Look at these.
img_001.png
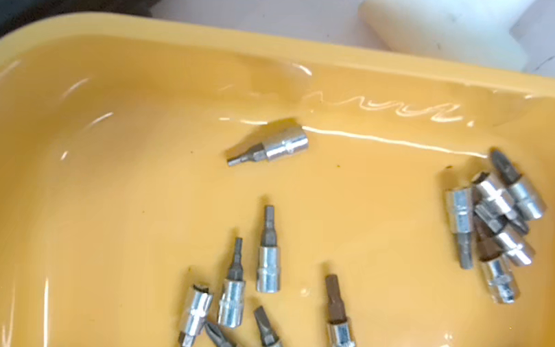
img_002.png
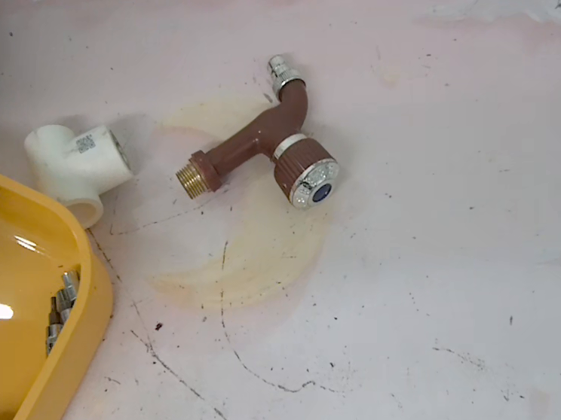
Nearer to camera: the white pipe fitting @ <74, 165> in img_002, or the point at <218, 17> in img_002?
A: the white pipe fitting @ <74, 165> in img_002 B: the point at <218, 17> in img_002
A: the white pipe fitting @ <74, 165> in img_002
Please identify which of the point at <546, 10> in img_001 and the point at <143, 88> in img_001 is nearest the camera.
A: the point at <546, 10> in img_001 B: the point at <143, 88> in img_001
B: the point at <143, 88> in img_001
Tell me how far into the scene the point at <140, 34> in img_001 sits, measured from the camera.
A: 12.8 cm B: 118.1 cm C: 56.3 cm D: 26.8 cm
A: 12.8 cm
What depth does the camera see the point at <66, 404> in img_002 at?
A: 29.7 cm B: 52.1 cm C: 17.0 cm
A: 29.7 cm
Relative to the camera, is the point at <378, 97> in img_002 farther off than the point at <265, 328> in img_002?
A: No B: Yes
B: Yes
